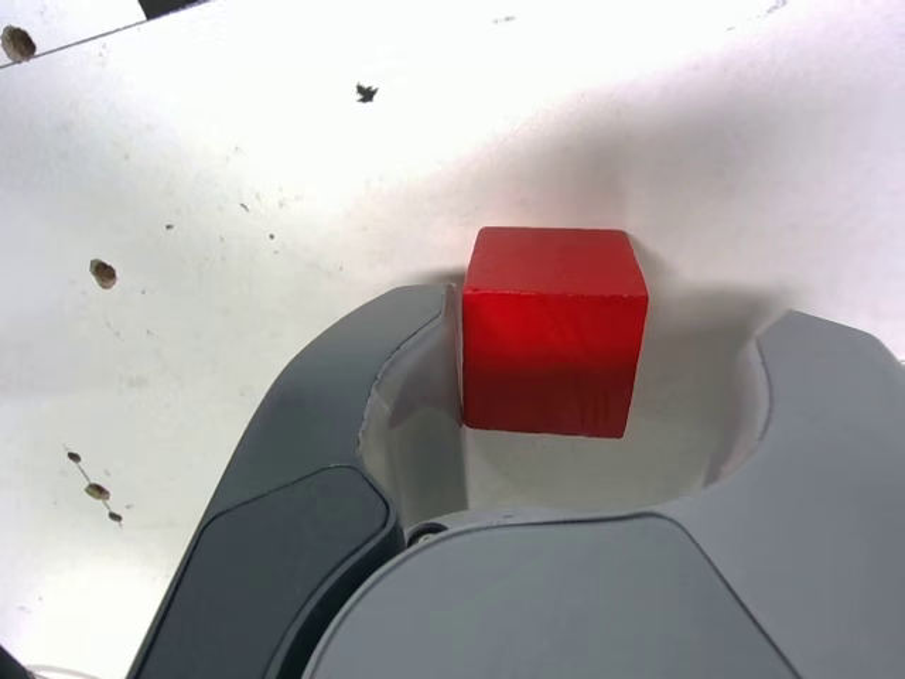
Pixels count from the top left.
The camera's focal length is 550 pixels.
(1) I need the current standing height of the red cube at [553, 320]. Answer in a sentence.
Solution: The red cube at [553, 320] rises 4.4 cm from the table.
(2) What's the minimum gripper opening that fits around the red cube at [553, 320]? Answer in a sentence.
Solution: Width-wise, the red cube at [553, 320] comes in at 3.9 cm.
